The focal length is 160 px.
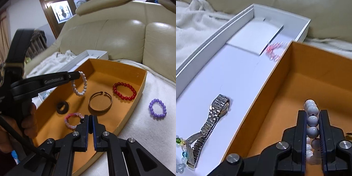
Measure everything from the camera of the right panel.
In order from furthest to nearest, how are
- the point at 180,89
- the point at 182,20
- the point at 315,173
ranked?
the point at 182,20 > the point at 180,89 > the point at 315,173

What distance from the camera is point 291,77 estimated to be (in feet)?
0.772

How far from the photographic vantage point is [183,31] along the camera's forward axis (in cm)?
31.6

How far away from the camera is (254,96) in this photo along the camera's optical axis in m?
0.224

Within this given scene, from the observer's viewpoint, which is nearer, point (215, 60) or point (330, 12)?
point (215, 60)

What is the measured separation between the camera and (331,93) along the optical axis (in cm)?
21.5

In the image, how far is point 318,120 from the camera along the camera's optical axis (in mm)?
113

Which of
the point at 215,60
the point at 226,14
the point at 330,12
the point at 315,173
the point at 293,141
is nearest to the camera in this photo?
the point at 293,141

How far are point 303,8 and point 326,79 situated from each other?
0.181 meters

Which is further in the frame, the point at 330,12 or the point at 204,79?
the point at 330,12

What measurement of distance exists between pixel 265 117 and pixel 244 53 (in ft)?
0.414

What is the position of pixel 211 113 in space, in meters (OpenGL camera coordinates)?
(-0.072, -0.033, -0.201)

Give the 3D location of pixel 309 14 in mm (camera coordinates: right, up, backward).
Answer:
(91, 158, -303)

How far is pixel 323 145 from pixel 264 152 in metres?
0.032

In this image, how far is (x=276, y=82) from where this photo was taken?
0.196 meters

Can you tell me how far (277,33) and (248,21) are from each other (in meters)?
0.076

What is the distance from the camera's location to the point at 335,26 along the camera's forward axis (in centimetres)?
29.7

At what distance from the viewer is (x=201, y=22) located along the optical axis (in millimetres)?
338

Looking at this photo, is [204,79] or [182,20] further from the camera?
[182,20]

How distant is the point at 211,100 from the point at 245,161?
0.154 meters

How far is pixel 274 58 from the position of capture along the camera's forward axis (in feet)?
0.870

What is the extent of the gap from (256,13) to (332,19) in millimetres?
170

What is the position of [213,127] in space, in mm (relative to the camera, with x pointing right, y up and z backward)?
(-68, -51, -194)
